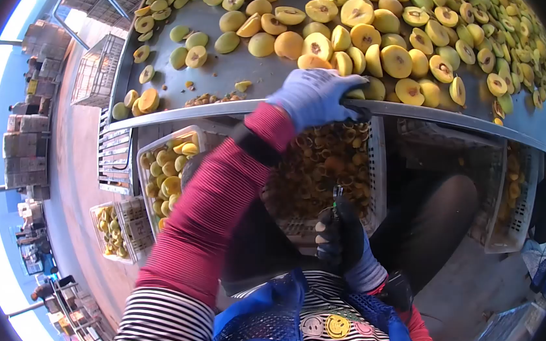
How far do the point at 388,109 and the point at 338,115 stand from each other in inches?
3.55

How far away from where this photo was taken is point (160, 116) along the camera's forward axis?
1.286ft

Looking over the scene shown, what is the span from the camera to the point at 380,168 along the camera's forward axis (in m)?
0.442

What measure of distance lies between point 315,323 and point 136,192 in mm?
1013

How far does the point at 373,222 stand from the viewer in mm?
516

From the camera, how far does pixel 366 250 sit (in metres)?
0.273

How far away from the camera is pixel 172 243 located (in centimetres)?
19.3

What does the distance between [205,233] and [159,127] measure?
38.60 inches

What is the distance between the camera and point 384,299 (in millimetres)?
226

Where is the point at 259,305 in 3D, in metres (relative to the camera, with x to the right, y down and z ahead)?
(-0.020, 0.207, 0.255)

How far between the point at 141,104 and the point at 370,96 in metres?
0.524

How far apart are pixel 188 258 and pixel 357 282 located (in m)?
0.258

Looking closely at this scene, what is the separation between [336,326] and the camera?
19.3cm

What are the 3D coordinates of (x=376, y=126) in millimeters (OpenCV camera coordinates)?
(257, -109, 443)

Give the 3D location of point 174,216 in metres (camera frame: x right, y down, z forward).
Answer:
(-0.119, 0.055, 0.217)

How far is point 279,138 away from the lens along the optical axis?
225 millimetres

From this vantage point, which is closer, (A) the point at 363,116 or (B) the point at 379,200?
(A) the point at 363,116

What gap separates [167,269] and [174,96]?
42.0 cm

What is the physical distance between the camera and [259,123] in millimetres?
224
